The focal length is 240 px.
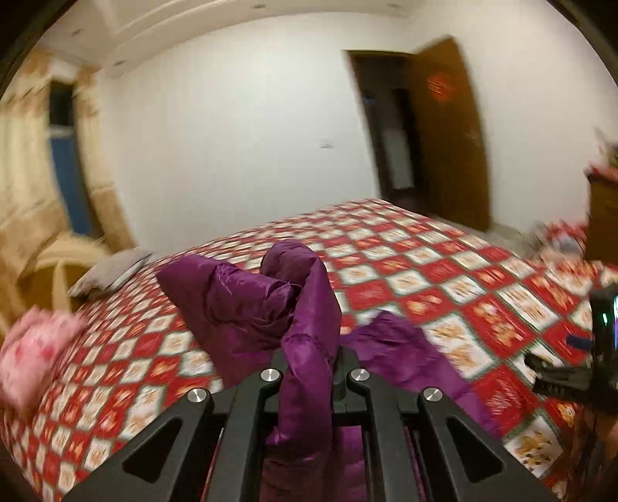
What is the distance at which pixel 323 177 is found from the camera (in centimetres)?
217.3

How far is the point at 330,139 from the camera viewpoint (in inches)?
80.94

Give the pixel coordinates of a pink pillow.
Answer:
[35, 355]

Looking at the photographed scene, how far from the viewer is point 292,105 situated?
1.855 metres

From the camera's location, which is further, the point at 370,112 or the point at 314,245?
the point at 370,112

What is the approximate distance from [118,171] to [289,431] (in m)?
2.623

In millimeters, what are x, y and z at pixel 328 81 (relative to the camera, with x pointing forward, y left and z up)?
(1807, -165, 1806)

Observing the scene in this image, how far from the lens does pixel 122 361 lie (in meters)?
0.437

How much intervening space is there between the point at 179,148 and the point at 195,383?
2.153 metres

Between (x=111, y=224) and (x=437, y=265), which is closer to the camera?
(x=437, y=265)

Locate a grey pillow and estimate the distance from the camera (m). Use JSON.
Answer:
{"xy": [112, 272], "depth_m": 1.013}

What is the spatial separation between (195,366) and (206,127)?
6.955 ft

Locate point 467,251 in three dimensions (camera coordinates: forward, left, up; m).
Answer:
(0.545, -0.423, 0.039)

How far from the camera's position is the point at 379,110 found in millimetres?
3369

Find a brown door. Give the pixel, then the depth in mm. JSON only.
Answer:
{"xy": [450, 131], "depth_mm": 1810}

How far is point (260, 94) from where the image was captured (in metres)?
1.747

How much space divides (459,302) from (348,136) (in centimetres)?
215.6

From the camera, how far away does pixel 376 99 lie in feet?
10.724

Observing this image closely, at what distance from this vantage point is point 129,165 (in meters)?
1.652

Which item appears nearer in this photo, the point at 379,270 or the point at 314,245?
the point at 379,270

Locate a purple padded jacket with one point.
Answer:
(247, 305)
